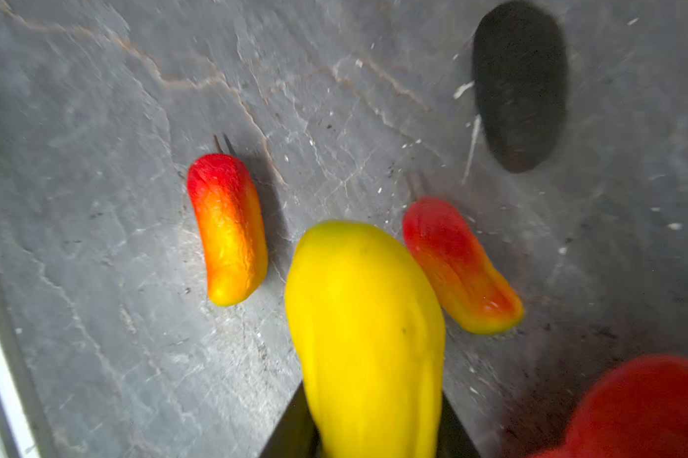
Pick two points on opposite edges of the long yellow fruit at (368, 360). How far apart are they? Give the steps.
Physical span ≈ 3.2 cm
Opposite edges: (300, 360), (442, 360)
Apparent span = 442 − 300 = 142 px
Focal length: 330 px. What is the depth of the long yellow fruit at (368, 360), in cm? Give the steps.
Depth = focal length × physical span / apparent span = 330 × 3.2 / 142 = 7.4 cm
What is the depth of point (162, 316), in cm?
20.6
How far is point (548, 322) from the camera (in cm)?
21.2
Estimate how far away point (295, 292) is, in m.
0.09
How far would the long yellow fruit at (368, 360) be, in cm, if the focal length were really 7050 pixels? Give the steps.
Depth = focal length × physical span / apparent span = 7050 × 3.2 / 142 = 158.9 cm
